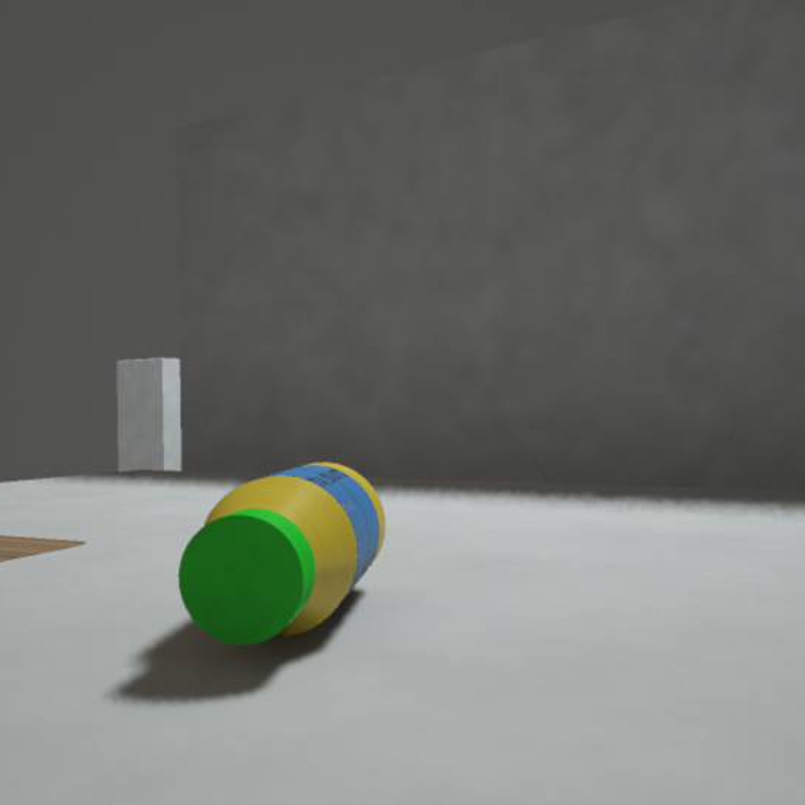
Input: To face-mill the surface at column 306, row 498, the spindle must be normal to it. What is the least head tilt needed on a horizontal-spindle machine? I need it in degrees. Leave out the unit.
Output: 51
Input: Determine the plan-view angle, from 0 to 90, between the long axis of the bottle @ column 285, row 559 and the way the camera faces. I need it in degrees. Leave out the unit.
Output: 7
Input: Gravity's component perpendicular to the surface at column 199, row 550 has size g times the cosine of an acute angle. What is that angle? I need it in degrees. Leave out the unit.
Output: 90
